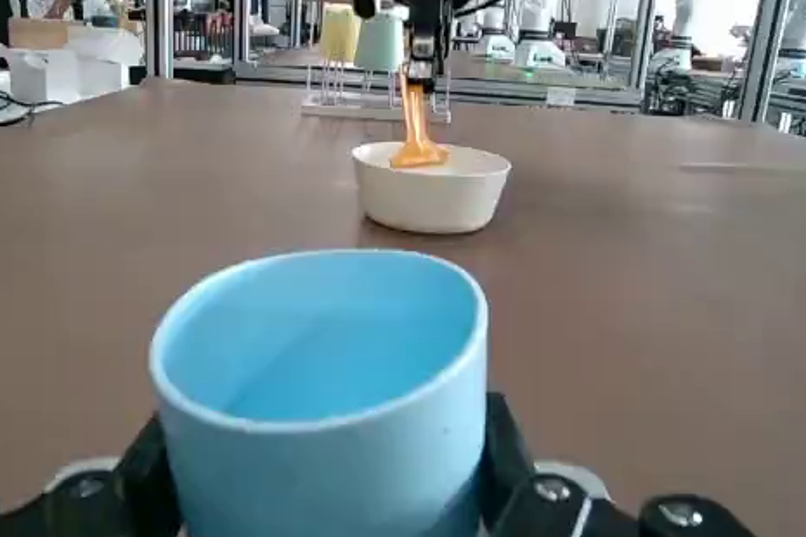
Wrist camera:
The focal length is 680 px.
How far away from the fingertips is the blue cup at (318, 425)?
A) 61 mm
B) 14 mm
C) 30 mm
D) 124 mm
A
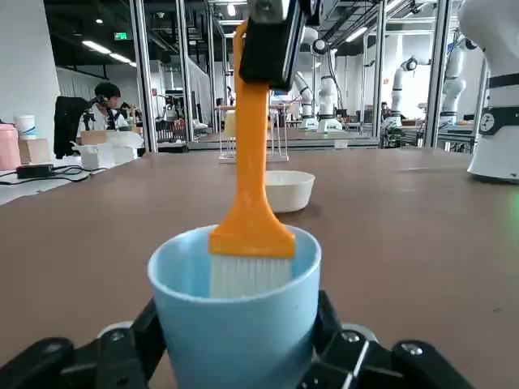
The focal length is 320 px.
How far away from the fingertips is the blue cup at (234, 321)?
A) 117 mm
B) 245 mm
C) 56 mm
C
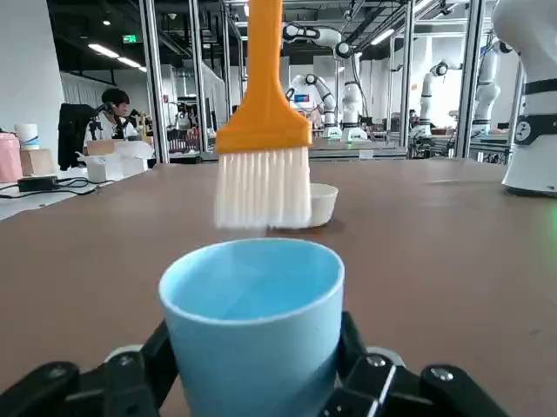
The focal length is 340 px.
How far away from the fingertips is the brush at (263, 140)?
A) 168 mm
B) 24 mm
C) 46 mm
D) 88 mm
D
